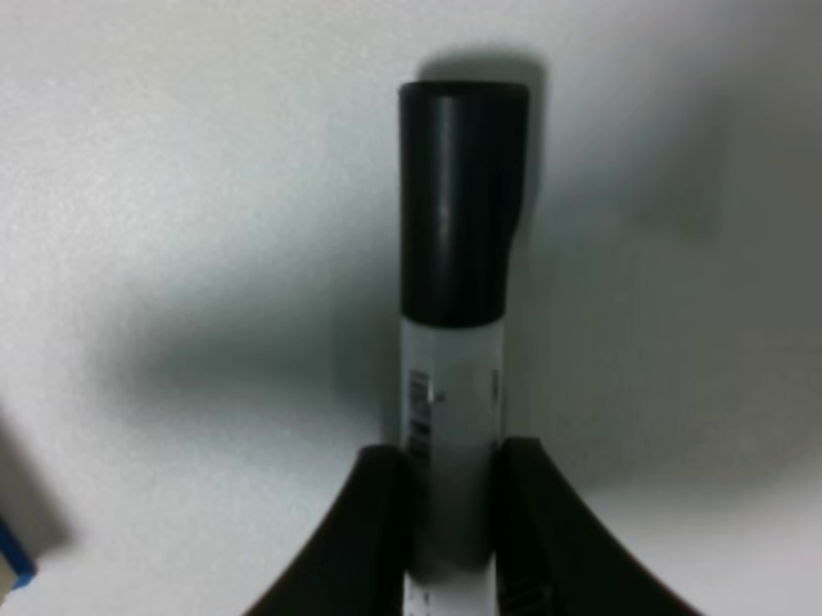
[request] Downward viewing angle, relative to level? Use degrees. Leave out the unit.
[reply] 69
